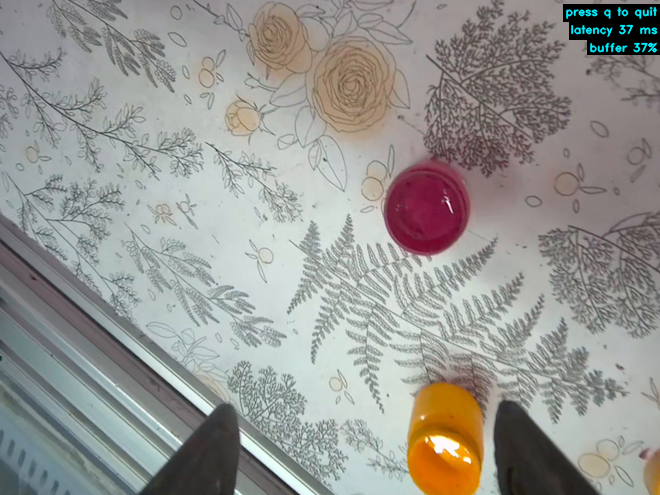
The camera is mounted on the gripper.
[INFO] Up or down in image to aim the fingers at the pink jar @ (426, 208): up
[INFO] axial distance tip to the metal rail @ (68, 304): 11.1 centimeters
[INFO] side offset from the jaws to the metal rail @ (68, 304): 17.6 centimeters left
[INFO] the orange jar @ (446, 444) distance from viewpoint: 15.3 centimeters
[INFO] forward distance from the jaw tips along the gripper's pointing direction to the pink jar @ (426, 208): 5.8 centimeters
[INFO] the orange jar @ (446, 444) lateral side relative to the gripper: right
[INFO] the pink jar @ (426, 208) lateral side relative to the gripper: right
